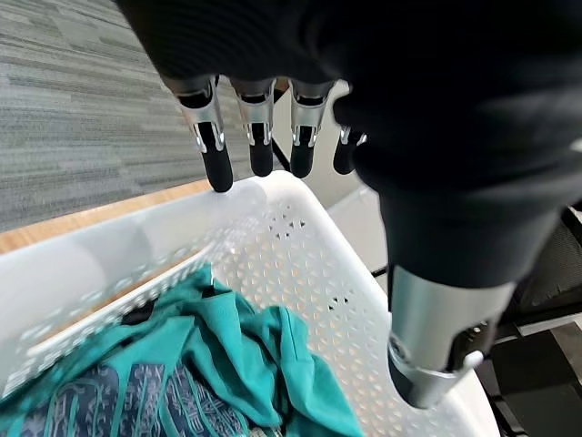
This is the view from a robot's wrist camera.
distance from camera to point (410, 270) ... 3 inches
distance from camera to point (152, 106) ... 41 inches
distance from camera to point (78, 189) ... 26 inches
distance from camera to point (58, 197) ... 25 inches
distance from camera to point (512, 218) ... 2 inches
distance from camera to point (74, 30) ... 37 inches
